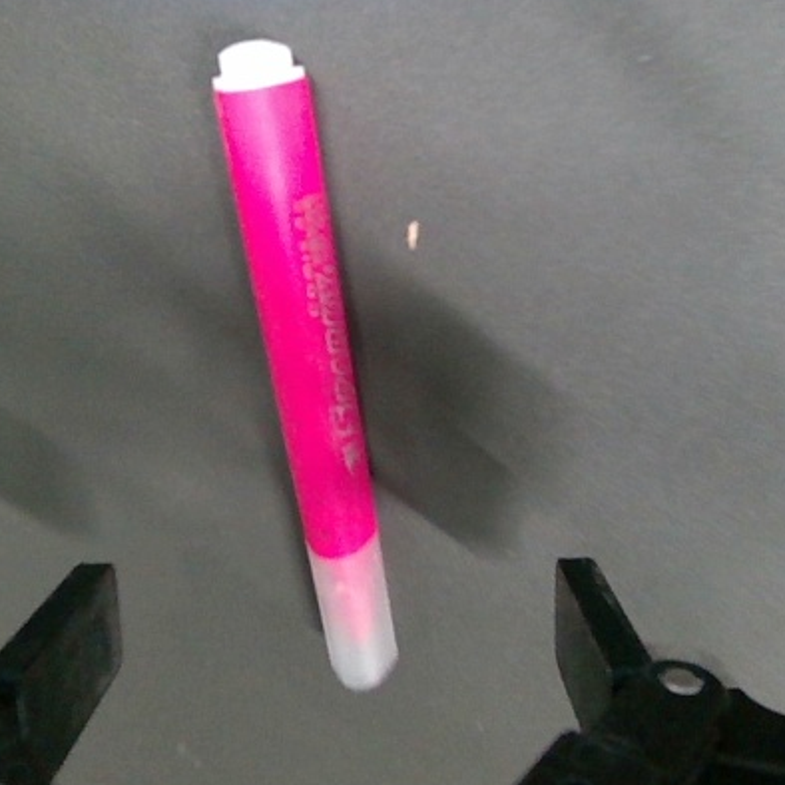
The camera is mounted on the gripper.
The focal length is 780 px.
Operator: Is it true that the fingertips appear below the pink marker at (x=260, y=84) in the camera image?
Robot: Yes.
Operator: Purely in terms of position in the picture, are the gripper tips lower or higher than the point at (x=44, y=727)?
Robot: Higher.
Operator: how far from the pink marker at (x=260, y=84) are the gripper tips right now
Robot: ~10.9 cm.
